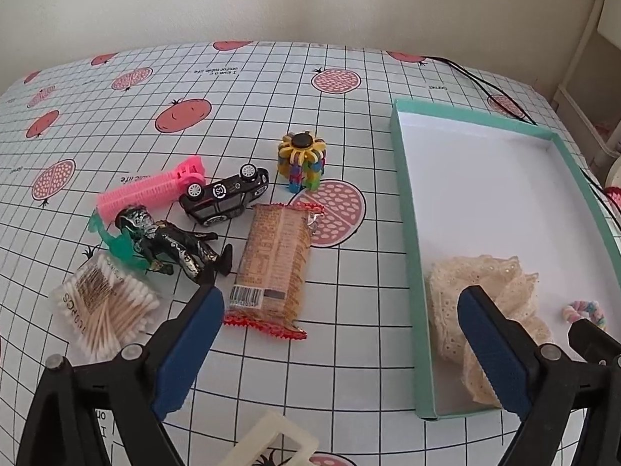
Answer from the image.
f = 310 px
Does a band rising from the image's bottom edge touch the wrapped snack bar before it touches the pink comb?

Yes

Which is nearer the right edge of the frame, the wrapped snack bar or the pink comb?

The wrapped snack bar

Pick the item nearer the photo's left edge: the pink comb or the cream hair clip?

The pink comb

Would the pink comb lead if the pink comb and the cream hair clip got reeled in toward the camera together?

No

